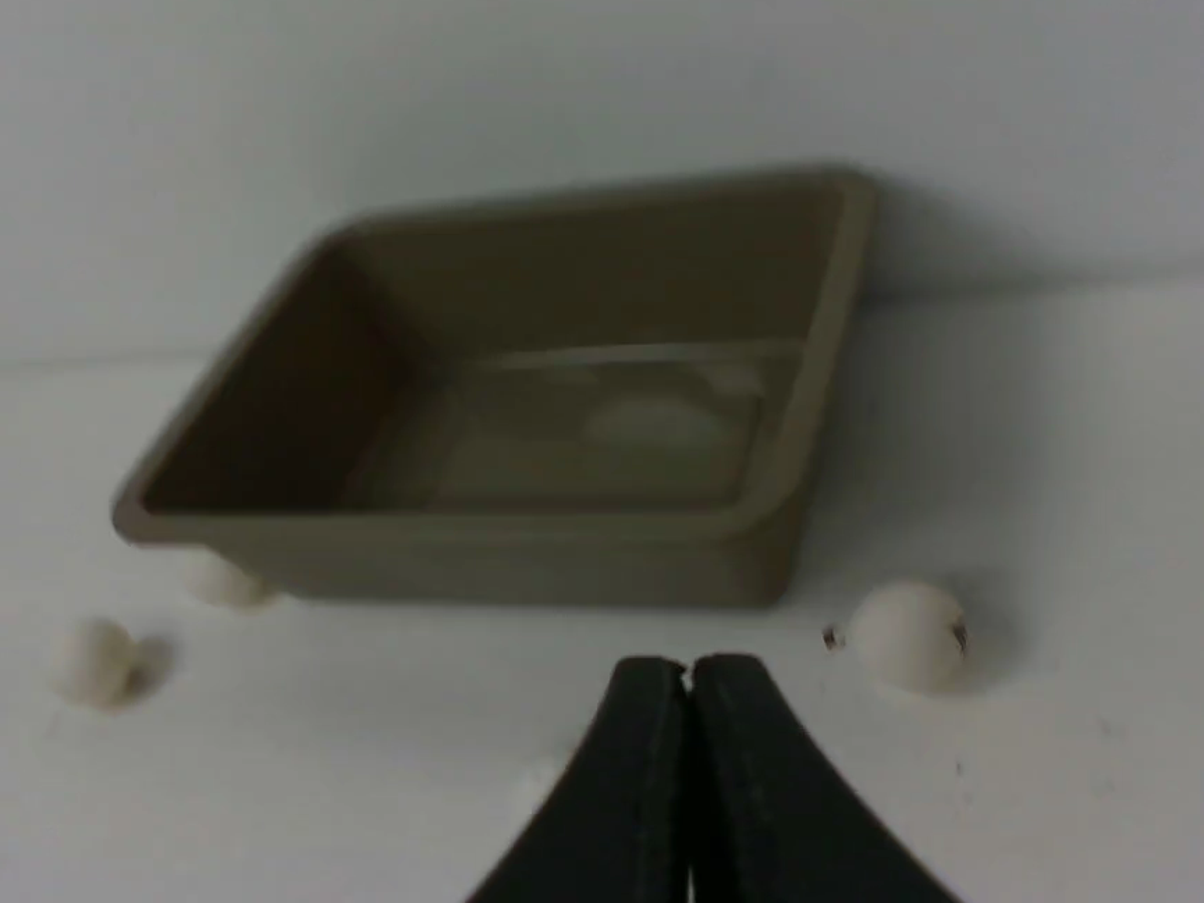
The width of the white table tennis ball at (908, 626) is 4.1 centimeters.
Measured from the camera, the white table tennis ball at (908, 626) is 44.5 centimeters away.
